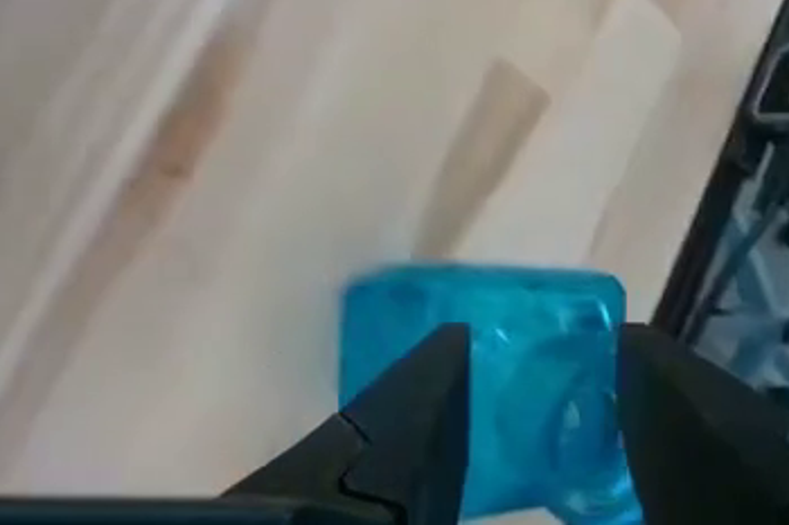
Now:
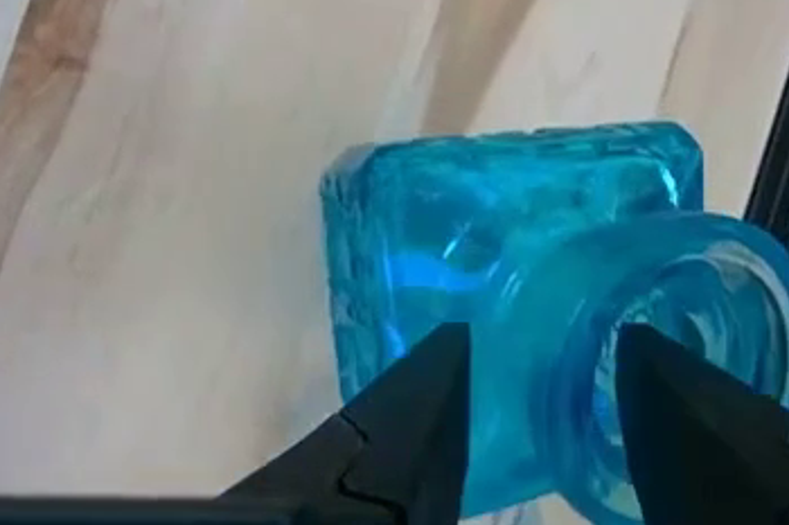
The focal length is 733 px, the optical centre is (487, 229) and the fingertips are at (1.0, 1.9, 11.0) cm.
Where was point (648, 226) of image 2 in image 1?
[590, 338]
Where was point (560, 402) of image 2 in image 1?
[537, 446]
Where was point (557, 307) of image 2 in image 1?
[536, 392]
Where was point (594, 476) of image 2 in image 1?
[569, 496]
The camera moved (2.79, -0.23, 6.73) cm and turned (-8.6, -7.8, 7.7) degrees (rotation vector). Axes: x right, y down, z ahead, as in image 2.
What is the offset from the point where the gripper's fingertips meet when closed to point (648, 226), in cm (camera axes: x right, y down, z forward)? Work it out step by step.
In image 1: (590, 338)
Lens distortion: small
Without the rotation = (590, 338) rotated by (8.6, 7.8, -7.7) degrees = (699, 207)
Disparity in x = 699 - 648 = 51 px
Pixels from centre = 699 - 487 = 212 px
Depth = (focal length * move right - pixels from centre * move ahead) / disparity = (733 * 2.79 - 212 * 6.73) / 51 = (2045.07 - 1426.76) / 51 = 618.31 / 51 = 12.1 cm
Right of the camera = (x - centre x) * depth / focal length = (648 - 487) * 12.1 / 733 = 2.7 cm
Down from the camera = (y - centre y) * depth / focal length = (226 - 229) * 12.1 / 733 = 0.0 cm
Offset = (right, down, depth) - fingertips = (2.7, 0.0, 12.1) - (1.0, 1.9, 11.0) = (1.7, -1.9, 1.1) cm
Between the fingers? no
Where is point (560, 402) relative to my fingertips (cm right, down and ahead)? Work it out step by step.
In image 1: (537, 446)
Lens distortion: small
Without the rotation = (537, 446) rotated by (8.6, 7.8, -7.7) degrees = (657, 319)
Disparity in x = 657 - 560 = 97 px
Pixels from centre = 657 - 487 = 170 px
Depth = (focal length * move right - pixels from centre * move ahead) / disparity = (733 * 2.79 - 170 * 6.73) / 97 = (2045.07 - 1144.1) / 97 = 900.97 / 97 = 9.3 cm
Right of the camera = (x - centre x) * depth / focal length = (560 - 487) * 9.3 / 733 = 0.9 cm
Down from the camera = (y - centre y) * depth / focal length = (402 - 229) * 9.3 / 733 = 2.2 cm
Offset = (right, down, depth) - fingertips = (0.9, 2.2, 9.3) - (1.0, 1.9, 11.0) = (-0.1, 0.3, -1.7) cm
Between the fingers? yes
